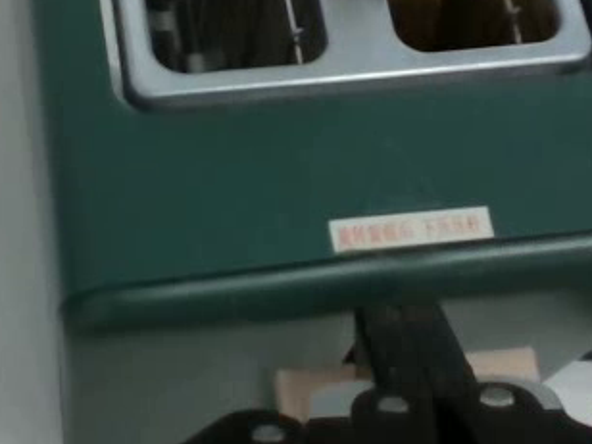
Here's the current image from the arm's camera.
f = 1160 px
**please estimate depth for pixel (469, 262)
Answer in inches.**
8.4 inches.

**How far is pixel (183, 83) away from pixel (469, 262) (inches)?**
2.5 inches.

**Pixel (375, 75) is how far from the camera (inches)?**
8.8 inches.

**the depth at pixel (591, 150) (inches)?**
8.8 inches.

